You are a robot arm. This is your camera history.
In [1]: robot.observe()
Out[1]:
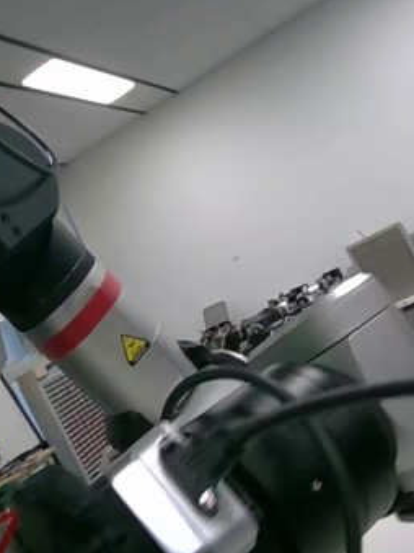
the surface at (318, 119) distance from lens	4.89 m.
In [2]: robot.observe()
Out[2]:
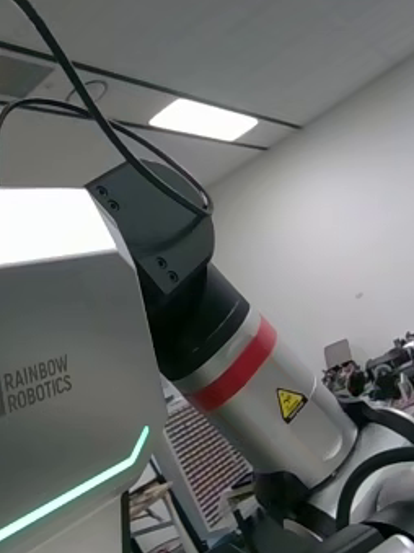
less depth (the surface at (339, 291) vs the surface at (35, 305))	The surface at (35, 305).
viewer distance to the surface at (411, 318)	4.81 m.
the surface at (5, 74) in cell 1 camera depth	3.79 m.
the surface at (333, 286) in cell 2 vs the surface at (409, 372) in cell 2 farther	The surface at (333, 286) in cell 2.
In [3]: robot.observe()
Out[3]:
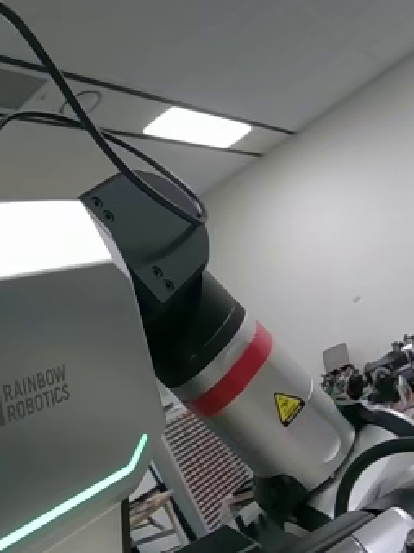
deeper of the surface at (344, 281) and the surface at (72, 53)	The surface at (344, 281).
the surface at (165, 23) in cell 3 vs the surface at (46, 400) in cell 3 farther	The surface at (165, 23) in cell 3.
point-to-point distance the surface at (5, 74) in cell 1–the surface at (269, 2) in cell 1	1.90 m.
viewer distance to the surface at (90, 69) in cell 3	3.22 m.
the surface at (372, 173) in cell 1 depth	4.76 m.
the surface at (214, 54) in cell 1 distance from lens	4.93 m.
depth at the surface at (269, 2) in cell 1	4.51 m.
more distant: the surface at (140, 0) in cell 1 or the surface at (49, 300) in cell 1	The surface at (140, 0) in cell 1.
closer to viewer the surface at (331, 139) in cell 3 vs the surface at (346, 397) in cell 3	The surface at (346, 397) in cell 3.
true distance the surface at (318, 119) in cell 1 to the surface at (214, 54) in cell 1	0.93 m.
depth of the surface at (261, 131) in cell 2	5.03 m.
